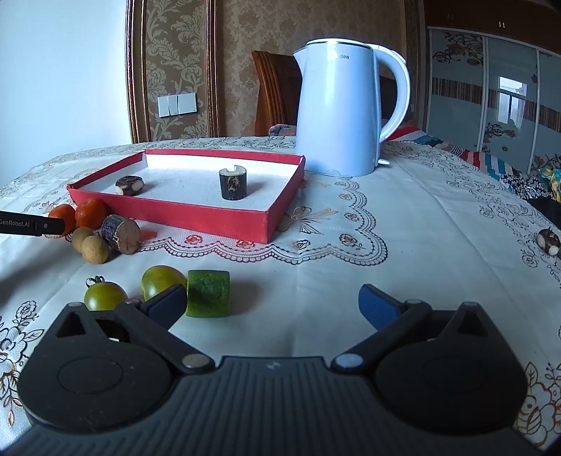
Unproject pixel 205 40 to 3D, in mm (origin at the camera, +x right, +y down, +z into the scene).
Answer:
(-297, -814, 946)

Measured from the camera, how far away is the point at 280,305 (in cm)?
17.6

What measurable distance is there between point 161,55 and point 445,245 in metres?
1.15

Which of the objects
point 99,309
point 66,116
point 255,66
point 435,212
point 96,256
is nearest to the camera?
point 99,309

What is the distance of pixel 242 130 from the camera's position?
1306 millimetres

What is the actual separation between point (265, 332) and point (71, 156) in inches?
36.19

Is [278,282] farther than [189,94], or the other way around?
[189,94]

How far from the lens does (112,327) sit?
0.243ft

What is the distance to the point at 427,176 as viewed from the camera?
429 millimetres

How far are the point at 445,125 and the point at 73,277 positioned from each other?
12.617 feet

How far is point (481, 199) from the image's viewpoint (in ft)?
1.13

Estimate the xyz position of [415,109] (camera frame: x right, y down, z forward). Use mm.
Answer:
(1622, -1264, 2445)

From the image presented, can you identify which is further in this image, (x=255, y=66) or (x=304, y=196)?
(x=255, y=66)

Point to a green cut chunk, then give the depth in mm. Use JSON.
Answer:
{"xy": [208, 293], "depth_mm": 156}

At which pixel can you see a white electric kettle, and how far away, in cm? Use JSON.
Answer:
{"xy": [338, 112], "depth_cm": 38.4}

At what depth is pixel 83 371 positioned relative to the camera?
0.04 m

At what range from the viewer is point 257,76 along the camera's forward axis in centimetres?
123.7

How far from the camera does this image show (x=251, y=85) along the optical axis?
123.6 centimetres

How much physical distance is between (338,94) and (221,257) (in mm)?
314

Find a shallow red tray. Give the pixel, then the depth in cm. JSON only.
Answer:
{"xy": [196, 216], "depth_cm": 24.9}
